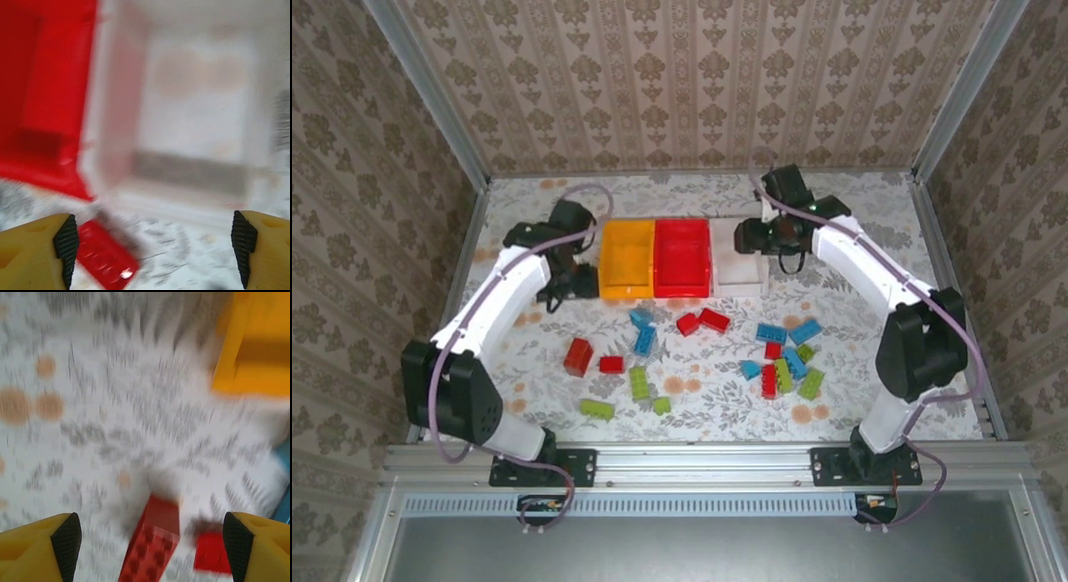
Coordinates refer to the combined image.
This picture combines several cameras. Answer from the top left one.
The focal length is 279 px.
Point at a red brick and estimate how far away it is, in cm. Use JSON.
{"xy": [103, 254], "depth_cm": 24.5}
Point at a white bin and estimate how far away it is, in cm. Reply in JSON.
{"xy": [199, 91], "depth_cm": 24.7}
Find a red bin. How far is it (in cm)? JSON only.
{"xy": [28, 69], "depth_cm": 29.3}
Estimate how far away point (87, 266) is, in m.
0.248
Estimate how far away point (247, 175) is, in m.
0.221
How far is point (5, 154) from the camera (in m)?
0.263
